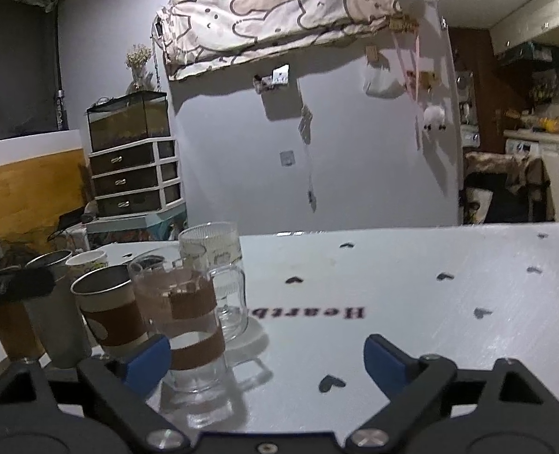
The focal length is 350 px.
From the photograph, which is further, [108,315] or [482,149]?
[482,149]

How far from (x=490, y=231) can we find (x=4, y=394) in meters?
0.774

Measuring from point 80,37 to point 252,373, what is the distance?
1.859m

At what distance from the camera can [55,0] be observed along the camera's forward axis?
4.305 ft

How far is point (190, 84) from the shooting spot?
1361mm

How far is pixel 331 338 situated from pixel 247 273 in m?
0.251

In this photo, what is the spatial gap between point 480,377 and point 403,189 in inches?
50.96

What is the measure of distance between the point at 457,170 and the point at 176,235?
3.835 feet

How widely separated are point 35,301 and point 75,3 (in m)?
1.856

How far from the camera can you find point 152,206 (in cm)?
130.2

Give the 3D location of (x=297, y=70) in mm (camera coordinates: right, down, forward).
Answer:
(71, -605, 1255)

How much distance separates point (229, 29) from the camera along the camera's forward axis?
1.226 metres

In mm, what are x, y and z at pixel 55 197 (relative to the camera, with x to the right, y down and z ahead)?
(-1039, -158, 1377)

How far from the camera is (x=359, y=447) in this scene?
0.052 m

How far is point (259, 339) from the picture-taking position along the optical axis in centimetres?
38.9

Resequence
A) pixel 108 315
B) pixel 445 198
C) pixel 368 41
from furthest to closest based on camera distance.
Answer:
pixel 445 198, pixel 368 41, pixel 108 315

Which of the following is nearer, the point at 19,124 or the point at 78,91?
the point at 19,124

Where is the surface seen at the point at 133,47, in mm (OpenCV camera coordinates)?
(-606, -772, 1245)

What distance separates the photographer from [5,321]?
1.101ft

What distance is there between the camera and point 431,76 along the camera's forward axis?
3.705 feet

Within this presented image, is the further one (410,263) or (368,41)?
(368,41)

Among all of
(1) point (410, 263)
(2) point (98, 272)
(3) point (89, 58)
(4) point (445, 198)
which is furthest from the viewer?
(3) point (89, 58)

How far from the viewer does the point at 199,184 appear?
148.0 centimetres
